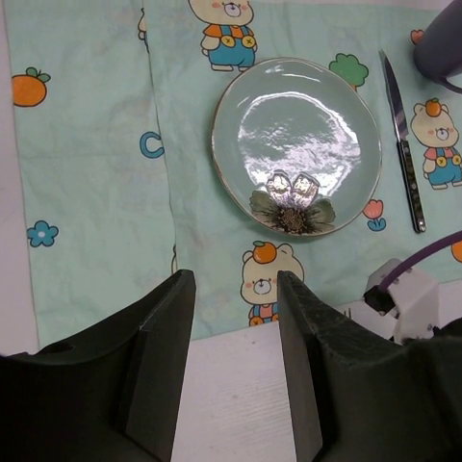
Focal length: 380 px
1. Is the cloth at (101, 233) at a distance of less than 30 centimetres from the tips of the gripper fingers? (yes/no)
yes
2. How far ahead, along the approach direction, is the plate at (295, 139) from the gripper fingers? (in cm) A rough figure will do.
about 27 centimetres
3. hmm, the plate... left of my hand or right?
right
